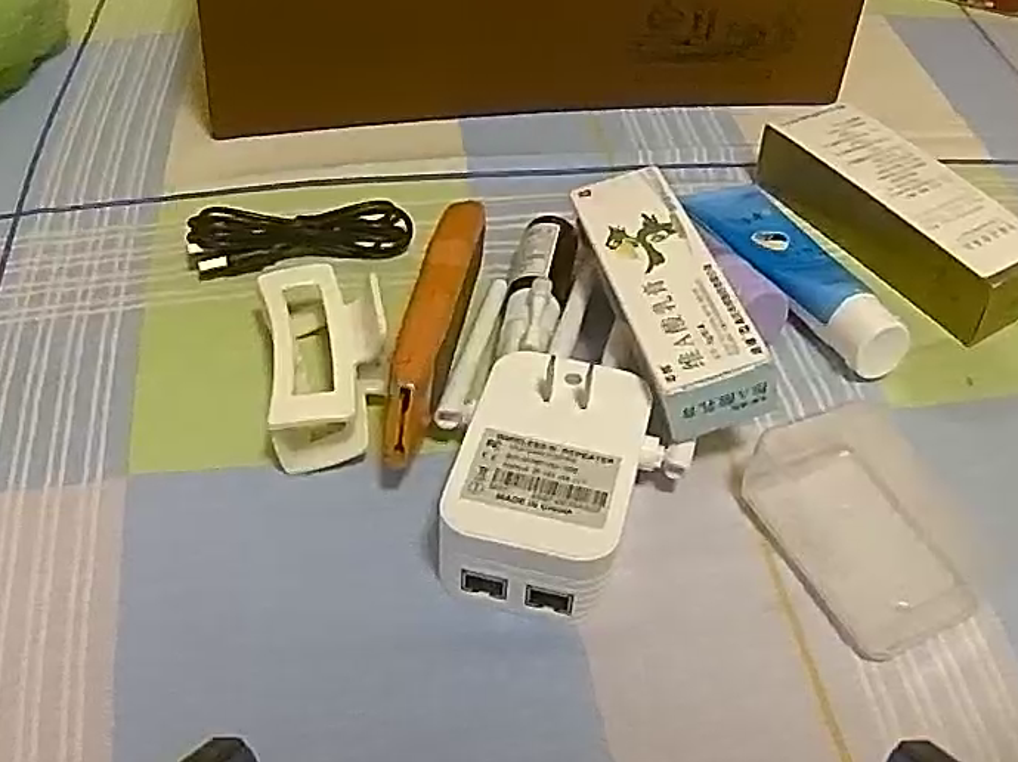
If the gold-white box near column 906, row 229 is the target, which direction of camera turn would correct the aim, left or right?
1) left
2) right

2

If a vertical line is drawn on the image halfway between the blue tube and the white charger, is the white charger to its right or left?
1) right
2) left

2

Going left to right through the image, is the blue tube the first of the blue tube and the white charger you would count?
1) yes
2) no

2

